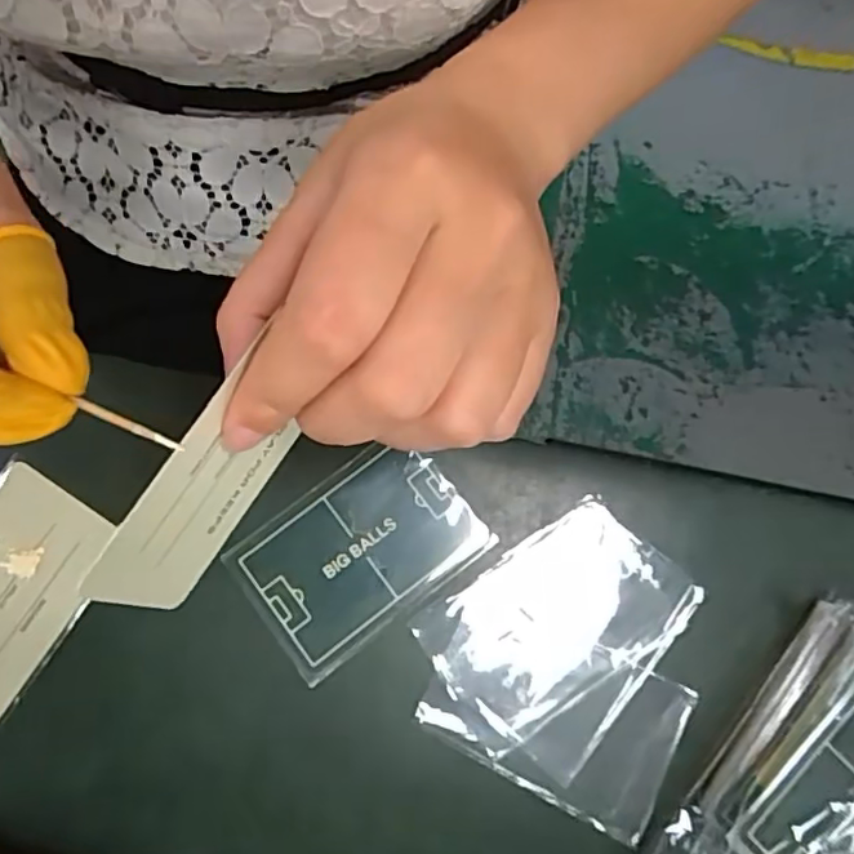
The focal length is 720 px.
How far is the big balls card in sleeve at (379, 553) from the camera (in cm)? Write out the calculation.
Edge pixels: (267, 625), (450, 481)
Real span ≈ 8.8 cm
Apparent span = √((450 - 267)² + (625 - 481)²) = 233 px
Depth = focal length · real span / apparent span = 720 · 8.8 / 233 = 27.2 cm
